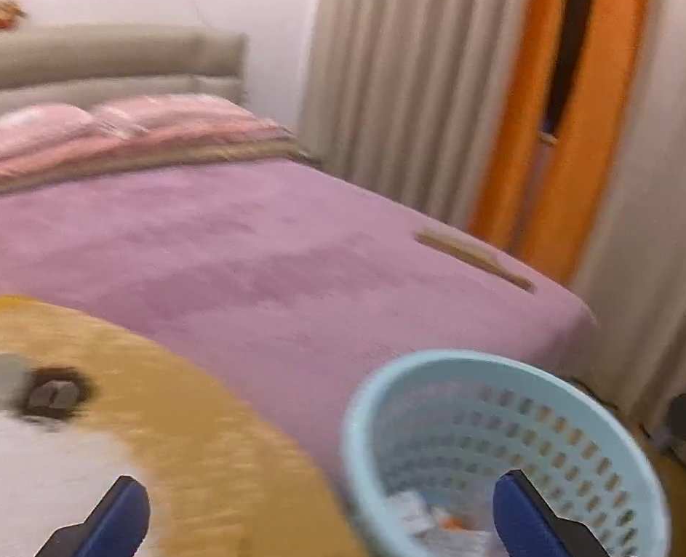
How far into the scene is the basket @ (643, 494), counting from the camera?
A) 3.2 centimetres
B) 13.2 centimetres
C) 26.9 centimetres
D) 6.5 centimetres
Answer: C
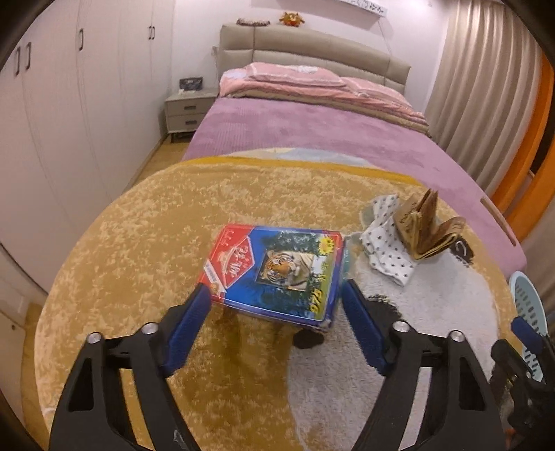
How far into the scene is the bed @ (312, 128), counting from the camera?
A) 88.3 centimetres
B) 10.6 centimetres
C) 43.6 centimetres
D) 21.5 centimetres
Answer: A
